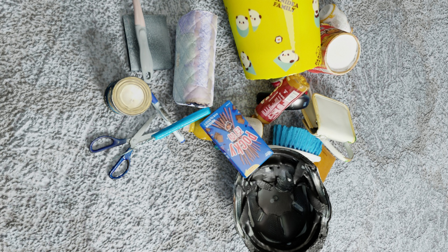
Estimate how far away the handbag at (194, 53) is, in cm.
69.1
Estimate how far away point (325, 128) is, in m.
0.835
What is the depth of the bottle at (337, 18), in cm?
91.8
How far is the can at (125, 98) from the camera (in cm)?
64.2
